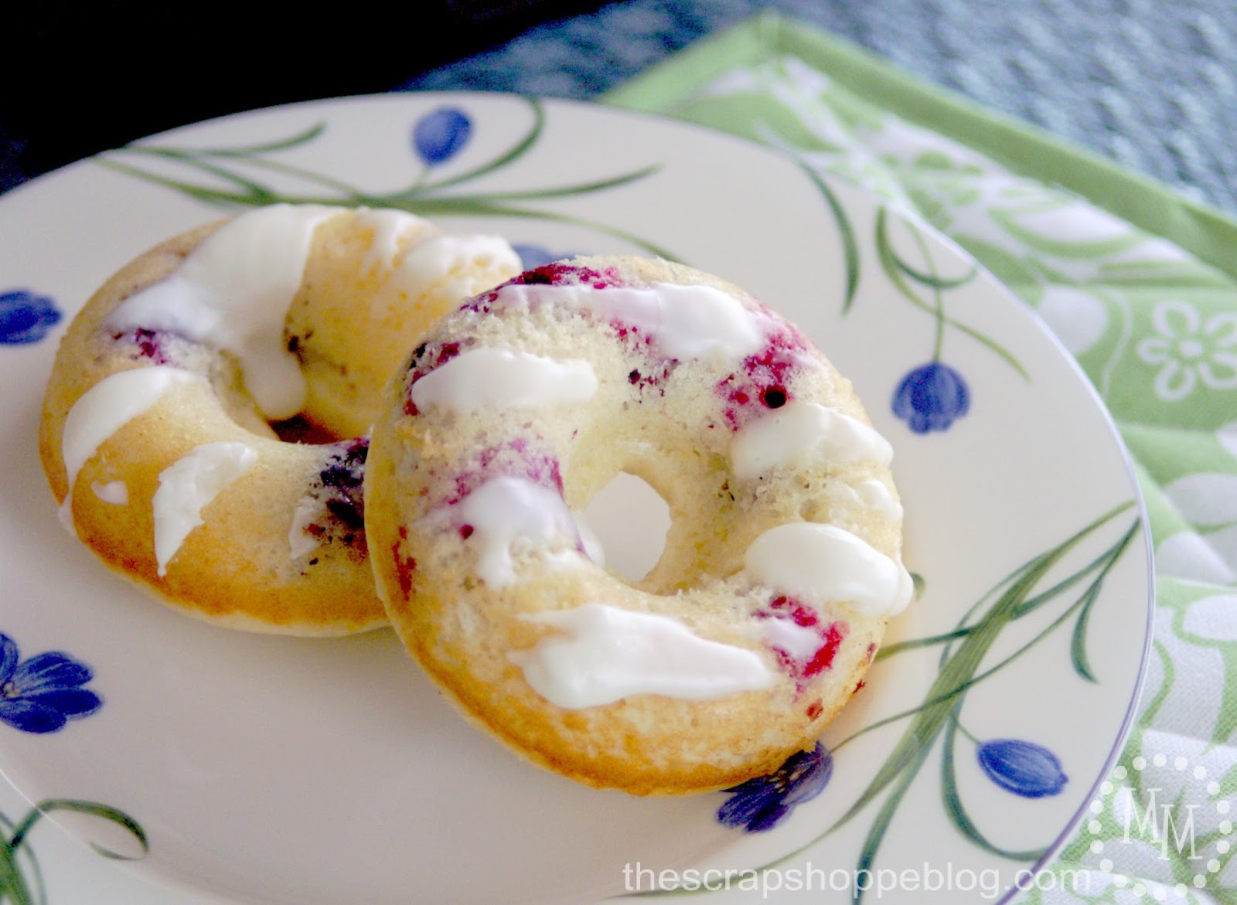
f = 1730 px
Operator: Where along the depth axis is the baked doughnut at column 725, row 554, counting from the camera?
(A) 25.5 cm (B) 8.9 cm (C) 43.2 cm (D) 15.1 cm
Robot: (A)
Operator: Planning a pinch grasp: is the baked doughnut at column 725, row 554 narrower than the 4.3 cm finger gap?
(A) Yes (B) No
Robot: (B)
